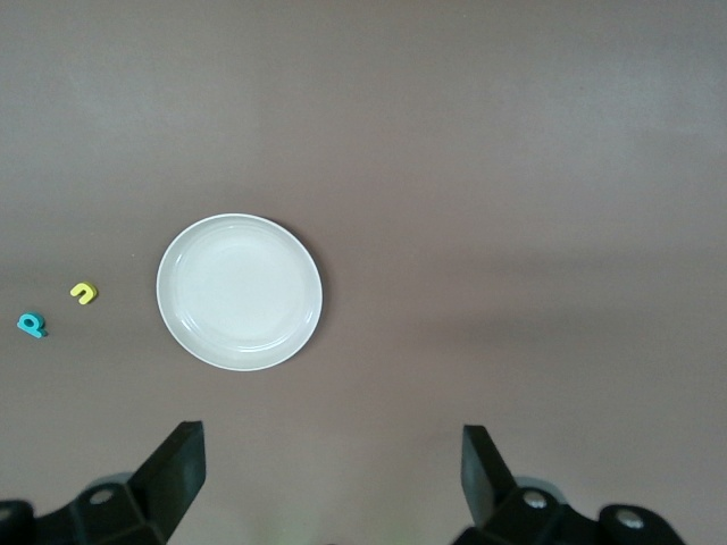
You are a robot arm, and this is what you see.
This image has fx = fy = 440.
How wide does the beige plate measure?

Around 20.0 centimeters, I'd say.

